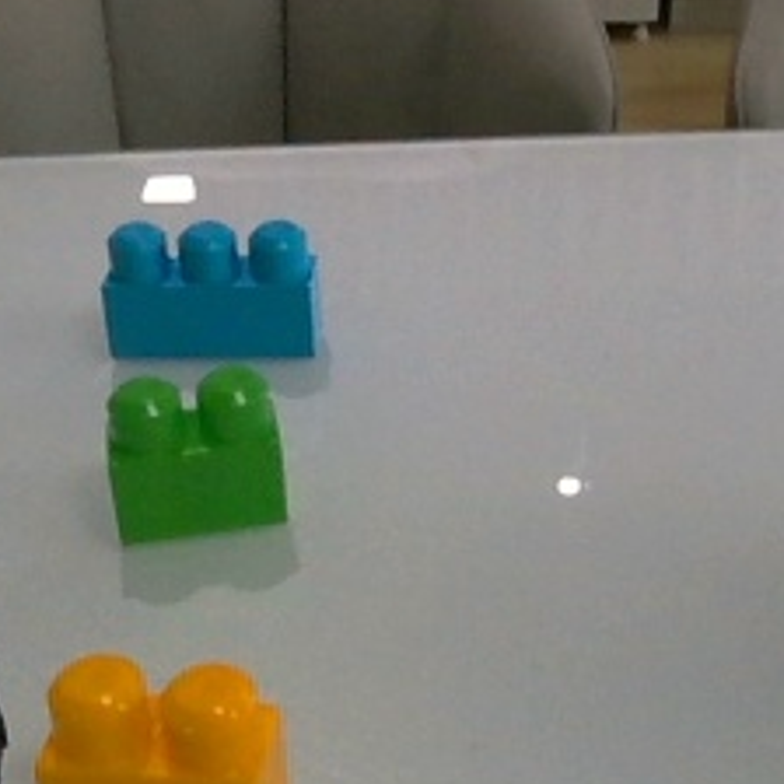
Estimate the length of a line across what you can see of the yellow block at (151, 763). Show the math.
Physical span: about 6.9 cm
Opposite edges: (41, 754), (288, 776)
Apparent span = sqrt((288 - 41)^2 + (776 - 754)^2) = 248 px
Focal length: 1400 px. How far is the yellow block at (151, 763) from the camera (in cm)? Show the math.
Distance from the camera = focal length * physical span / apparent span = 1400 * 6.9 / 248 = 39.0 cm
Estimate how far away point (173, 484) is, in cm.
51.8
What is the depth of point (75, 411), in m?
0.62
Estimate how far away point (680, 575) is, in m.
0.51
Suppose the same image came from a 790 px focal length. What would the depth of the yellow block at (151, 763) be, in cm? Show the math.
Distance from the camera = focal length * physical span / apparent span = 790 * 6.9 / 248 = 22.0 cm
